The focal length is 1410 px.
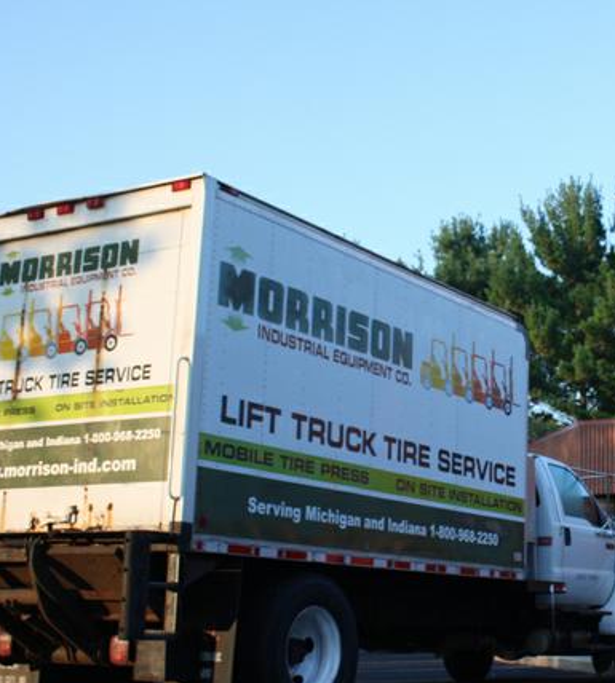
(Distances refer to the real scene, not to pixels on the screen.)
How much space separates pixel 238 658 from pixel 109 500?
154cm

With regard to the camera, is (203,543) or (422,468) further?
(422,468)

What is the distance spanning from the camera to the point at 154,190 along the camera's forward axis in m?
11.0

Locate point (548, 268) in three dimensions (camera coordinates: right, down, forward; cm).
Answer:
(938, -283, 5487)

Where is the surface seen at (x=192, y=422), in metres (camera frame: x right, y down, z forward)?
(-0.84, 0.59, 10.31)

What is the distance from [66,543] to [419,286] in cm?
440

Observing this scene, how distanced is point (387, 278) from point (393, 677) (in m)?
7.25

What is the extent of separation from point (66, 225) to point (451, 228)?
49137 millimetres

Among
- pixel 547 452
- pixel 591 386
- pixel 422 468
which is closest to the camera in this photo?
pixel 422 468

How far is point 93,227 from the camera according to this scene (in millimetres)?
11364

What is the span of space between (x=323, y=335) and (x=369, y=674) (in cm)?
838

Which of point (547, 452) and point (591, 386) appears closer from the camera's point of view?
point (547, 452)

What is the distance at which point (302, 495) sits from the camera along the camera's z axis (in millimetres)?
11298

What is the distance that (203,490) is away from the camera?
1032cm

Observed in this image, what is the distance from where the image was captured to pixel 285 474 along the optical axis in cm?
1112

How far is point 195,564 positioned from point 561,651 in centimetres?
612

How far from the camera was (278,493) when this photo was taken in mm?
11030

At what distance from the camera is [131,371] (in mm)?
10727

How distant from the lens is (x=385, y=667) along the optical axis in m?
20.6

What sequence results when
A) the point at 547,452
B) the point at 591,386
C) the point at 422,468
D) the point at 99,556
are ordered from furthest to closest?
1. the point at 591,386
2. the point at 547,452
3. the point at 422,468
4. the point at 99,556

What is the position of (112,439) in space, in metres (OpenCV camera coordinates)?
(-1.48, 0.75, 10.68)

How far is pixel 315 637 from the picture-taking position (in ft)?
37.3

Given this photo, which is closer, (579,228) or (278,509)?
(278,509)
